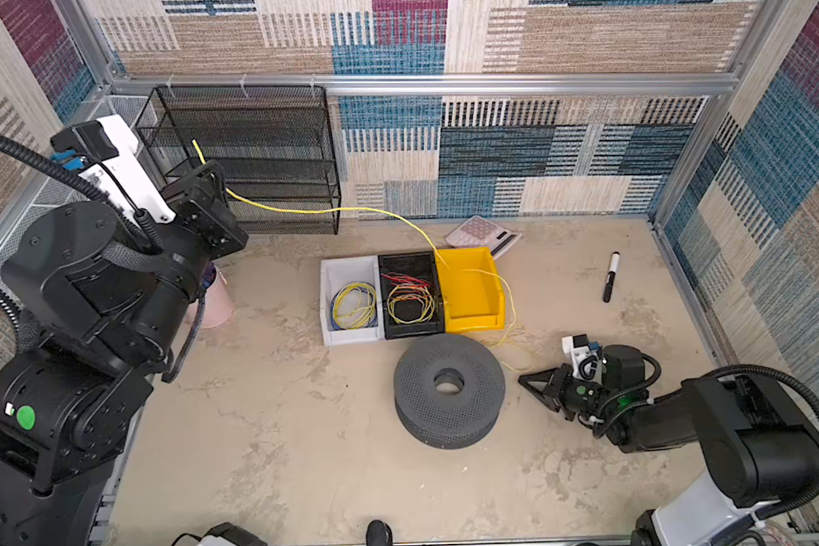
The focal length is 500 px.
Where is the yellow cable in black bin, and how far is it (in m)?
(428, 303), 1.033 m
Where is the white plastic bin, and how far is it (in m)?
(350, 301), 1.065 m
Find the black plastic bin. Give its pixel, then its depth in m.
(409, 283), 1.016 m
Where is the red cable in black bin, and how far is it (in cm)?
(405, 279), 101.4 cm
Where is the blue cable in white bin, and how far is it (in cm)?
(354, 305), 101.6 cm
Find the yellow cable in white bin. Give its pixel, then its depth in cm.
(354, 304), 101.8 cm
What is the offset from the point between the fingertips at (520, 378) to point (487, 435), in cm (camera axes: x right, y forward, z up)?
-6.8, -4.0, -9.4
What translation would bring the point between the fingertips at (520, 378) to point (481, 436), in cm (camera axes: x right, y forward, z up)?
-7.9, -4.3, -9.5
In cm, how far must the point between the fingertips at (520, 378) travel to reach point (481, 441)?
13.7
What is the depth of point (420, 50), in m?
0.95
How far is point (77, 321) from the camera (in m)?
0.31
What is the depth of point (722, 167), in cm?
104.3
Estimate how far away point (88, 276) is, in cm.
29.9
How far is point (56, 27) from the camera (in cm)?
83.4
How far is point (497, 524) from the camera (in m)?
0.80
